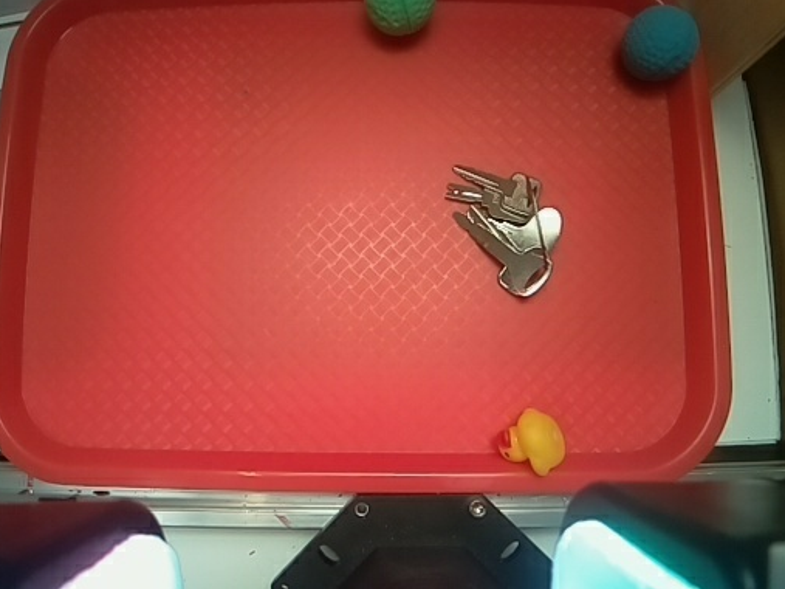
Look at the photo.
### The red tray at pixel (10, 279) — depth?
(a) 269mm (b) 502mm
a

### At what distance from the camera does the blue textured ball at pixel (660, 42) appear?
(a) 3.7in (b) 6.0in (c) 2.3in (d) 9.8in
d

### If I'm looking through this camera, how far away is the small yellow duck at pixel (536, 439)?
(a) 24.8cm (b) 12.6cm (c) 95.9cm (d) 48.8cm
a

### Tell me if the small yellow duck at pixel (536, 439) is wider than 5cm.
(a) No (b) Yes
a

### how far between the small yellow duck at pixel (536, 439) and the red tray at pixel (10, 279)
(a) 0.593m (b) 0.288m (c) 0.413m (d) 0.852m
b

